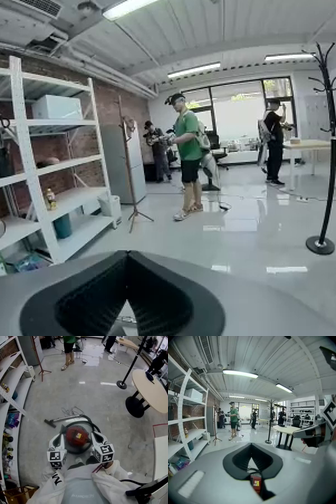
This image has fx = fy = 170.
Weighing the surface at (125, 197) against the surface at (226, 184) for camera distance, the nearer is the surface at (125, 197).
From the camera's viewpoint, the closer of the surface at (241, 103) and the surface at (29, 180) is the surface at (29, 180).
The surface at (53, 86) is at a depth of 135 cm.
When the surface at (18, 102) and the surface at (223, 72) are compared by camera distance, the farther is the surface at (223, 72).
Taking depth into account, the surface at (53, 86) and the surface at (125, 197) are 211 cm apart.
